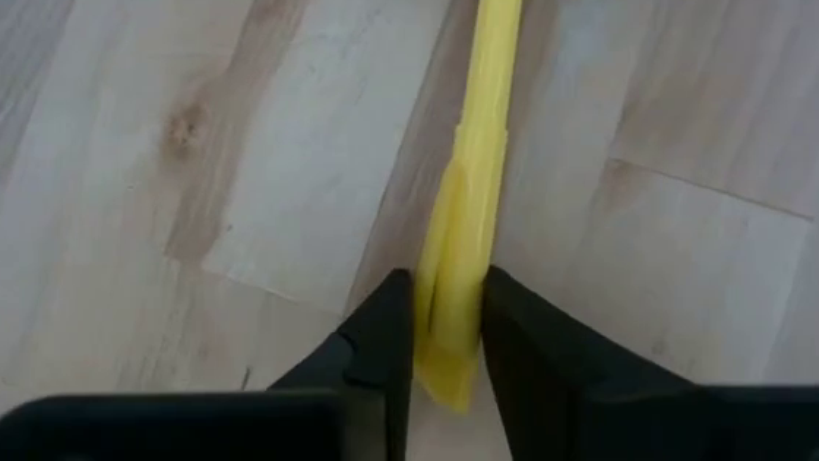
gap fingertips the yellow stick = 1.8 cm
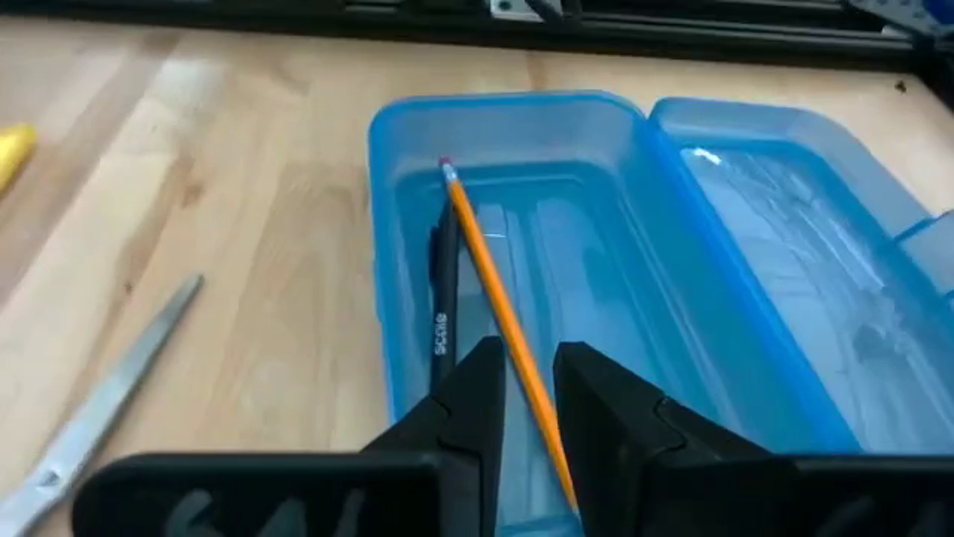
gap fingertips the orange pencil = 8.0 cm
